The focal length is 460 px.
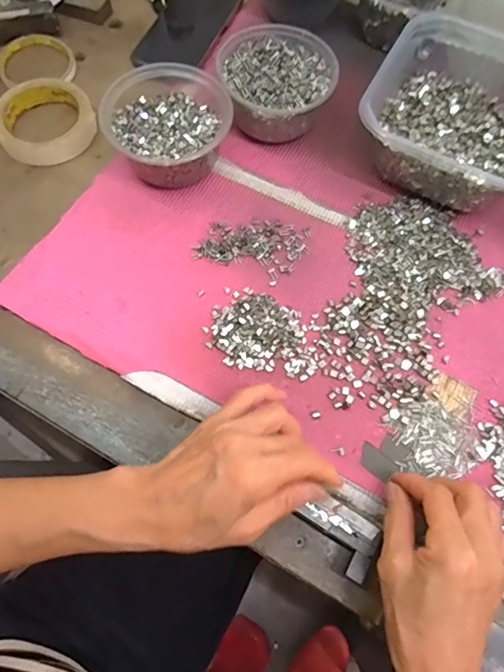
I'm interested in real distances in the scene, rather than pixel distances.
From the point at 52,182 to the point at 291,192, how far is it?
23.9 cm

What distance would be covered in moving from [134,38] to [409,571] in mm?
591

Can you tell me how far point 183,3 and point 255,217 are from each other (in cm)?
39.2

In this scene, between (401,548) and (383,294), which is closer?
(401,548)

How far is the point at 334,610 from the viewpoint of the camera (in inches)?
36.77

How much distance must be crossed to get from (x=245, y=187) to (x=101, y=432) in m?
0.267

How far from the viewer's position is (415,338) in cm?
39.8

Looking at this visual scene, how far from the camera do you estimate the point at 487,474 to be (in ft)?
1.183

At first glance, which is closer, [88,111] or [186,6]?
[88,111]

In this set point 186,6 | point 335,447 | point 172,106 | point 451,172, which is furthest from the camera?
point 186,6

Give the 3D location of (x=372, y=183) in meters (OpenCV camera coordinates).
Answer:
(0.120, -0.152, 0.464)

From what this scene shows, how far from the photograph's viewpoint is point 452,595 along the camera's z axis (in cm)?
26.4

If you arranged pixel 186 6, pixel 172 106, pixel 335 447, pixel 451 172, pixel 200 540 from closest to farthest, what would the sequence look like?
pixel 200 540
pixel 335 447
pixel 451 172
pixel 172 106
pixel 186 6

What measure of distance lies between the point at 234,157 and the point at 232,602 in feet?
1.677

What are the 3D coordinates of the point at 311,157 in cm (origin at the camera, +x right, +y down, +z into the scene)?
(6.1, -18.4, 47.7)

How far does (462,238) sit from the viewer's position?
17.23 inches

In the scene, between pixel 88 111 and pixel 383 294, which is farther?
pixel 88 111

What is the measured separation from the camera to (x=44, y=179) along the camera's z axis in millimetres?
465

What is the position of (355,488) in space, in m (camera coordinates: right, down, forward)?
(0.079, 0.117, 0.356)

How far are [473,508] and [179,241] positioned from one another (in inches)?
12.52

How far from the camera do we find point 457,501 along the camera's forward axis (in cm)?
30.9

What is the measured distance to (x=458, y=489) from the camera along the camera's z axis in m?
0.311

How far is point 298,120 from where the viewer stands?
1.438 feet
